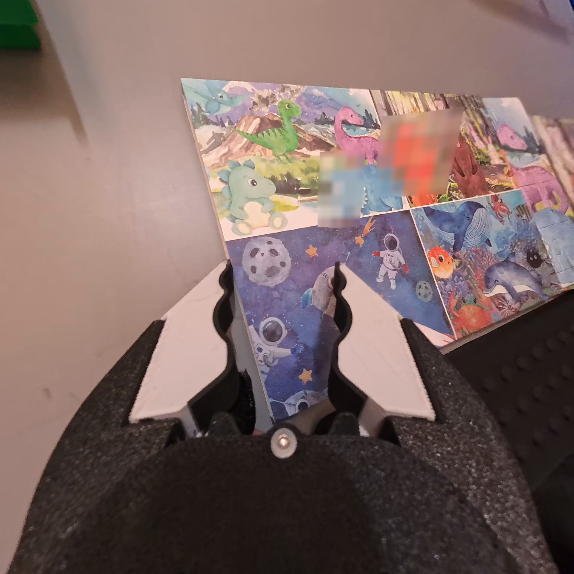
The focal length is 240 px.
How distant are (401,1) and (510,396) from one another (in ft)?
1.296

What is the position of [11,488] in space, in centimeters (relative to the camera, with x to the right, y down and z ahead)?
(-12.2, 8.9, 10.7)

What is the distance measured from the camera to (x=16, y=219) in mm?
124

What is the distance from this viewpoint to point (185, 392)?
65 mm

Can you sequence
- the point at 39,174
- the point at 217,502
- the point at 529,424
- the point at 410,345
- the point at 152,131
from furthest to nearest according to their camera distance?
1. the point at 529,424
2. the point at 152,131
3. the point at 39,174
4. the point at 410,345
5. the point at 217,502

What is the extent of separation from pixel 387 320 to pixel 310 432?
102 mm

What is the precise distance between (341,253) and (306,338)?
68 millimetres

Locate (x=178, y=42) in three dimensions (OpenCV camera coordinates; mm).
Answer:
(-76, -171, 168)

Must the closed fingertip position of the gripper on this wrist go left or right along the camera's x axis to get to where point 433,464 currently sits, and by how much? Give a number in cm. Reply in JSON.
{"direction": "right", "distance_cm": 3.1}

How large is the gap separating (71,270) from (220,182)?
0.321 ft

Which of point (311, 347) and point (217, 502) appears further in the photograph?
point (311, 347)

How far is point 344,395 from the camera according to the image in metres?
0.073

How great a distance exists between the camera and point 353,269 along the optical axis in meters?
0.178

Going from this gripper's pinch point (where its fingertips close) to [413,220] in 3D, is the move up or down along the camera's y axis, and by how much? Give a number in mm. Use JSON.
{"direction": "up", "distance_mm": 42}

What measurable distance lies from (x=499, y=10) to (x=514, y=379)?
1.543 feet

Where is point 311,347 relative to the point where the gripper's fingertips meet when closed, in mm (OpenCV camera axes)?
(16, 54, 5)

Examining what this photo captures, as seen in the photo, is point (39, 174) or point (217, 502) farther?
point (39, 174)

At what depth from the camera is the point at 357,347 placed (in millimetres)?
79

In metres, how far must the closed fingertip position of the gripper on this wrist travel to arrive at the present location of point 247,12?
0.209

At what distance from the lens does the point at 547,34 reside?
1.157 ft

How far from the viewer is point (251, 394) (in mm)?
145

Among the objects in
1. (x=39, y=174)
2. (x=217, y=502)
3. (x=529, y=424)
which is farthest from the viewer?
(x=529, y=424)

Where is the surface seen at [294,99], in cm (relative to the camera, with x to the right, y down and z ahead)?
(0.6, -14.8, 19.0)

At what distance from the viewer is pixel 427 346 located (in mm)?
80

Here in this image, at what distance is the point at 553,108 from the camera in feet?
1.054

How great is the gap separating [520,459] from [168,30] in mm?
385

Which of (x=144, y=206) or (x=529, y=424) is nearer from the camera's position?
(x=144, y=206)
